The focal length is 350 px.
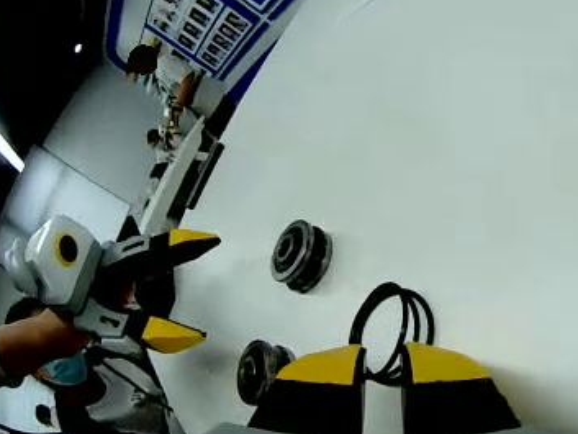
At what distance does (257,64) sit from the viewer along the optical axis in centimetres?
320.2

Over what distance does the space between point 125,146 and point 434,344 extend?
4843 millimetres

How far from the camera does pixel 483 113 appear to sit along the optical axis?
0.480 feet

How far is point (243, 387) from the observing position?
0.187 meters

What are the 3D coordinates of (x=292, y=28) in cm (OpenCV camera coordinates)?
(-1.5, -50.4, 84.5)

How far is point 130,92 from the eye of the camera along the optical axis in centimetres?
426.2

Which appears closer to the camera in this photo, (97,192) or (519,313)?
(519,313)

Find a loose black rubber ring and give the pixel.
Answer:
[393,318]

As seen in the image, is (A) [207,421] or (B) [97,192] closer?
(A) [207,421]

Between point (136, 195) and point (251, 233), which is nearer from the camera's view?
point (251, 233)

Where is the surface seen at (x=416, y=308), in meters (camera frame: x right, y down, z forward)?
(0.051, 0.039, 0.133)

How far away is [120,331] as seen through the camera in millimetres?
246

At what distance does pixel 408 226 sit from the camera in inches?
6.35

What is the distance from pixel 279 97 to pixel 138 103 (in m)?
4.521

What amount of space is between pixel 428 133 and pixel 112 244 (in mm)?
292

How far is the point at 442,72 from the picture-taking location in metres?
0.191

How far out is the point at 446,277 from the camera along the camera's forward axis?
0.423 ft

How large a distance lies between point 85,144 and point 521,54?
4971mm
